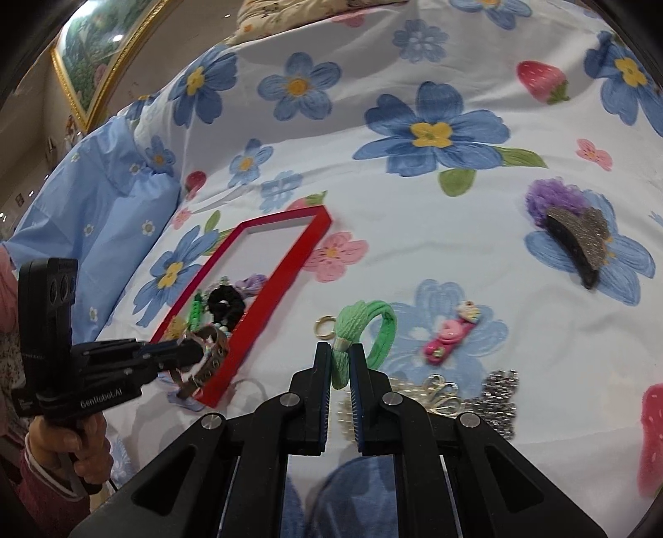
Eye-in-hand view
Query: Would you say the watch @ x=214, y=356 lies more than 9 inches from where the camera is?
A: Yes
B: No
Result: B
Query: From where the camera stands, is the point at x=411, y=406 or the point at x=418, y=179 closer?
A: the point at x=411, y=406
B: the point at x=418, y=179
Result: A
Query: The point at x=321, y=250 is how far from the camera?
A: 6.2 inches
B: 25.9 inches
C: 3.0 inches
D: 12.6 inches
Result: D
Query: how far is the red box @ x=269, y=298 from the watch @ x=214, y=356 in real life
A: 4.8 inches
B: 3.4 inches
Result: A
Query: Depth ordering question: the red box @ x=269, y=298 in front of the pink clip @ x=448, y=335 relative to the camera?
A: No
B: Yes
Result: A
Query: Of the point at x=497, y=188 and the point at x=120, y=262, which is a longer way from the camera?
A: the point at x=497, y=188
B: the point at x=120, y=262
Result: B
